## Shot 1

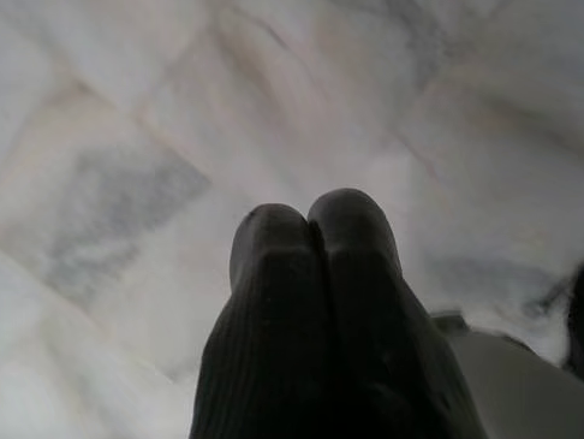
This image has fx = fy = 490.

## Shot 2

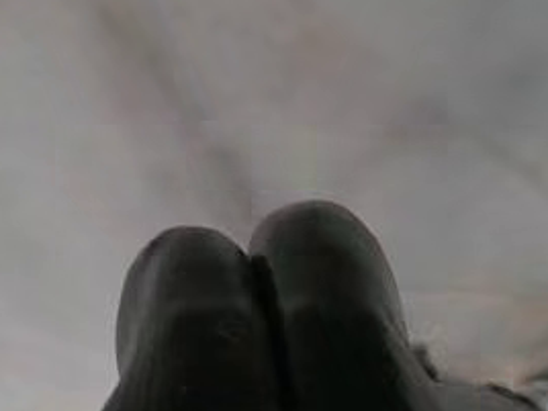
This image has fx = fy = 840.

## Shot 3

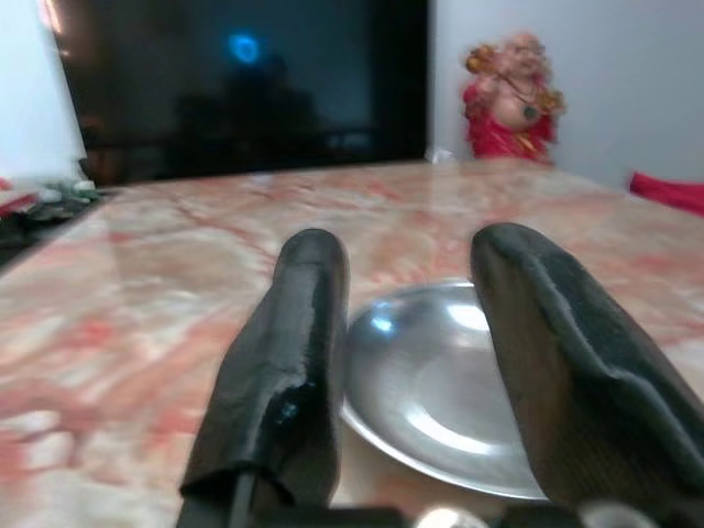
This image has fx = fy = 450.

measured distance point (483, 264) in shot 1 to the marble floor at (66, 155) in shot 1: 565 millimetres.
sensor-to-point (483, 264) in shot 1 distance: 629 millimetres.
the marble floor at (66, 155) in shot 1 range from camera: 640 millimetres.
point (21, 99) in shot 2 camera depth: 633 millimetres.
